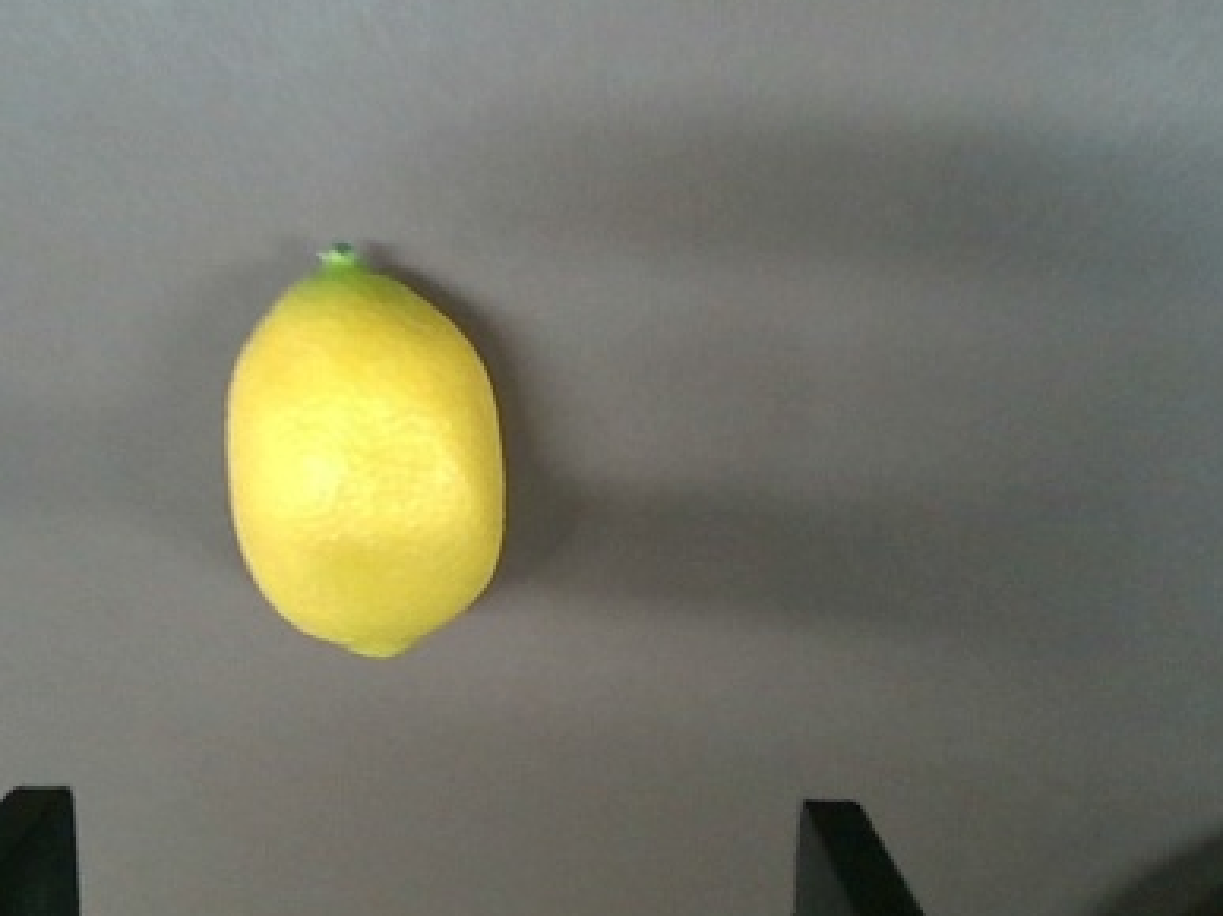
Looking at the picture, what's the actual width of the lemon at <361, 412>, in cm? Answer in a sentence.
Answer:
The real-world width of the lemon at <361, 412> is close to 6.0 cm.
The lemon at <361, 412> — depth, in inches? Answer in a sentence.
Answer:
From where the picture was taken, the lemon at <361, 412> is about 10.2 in away.
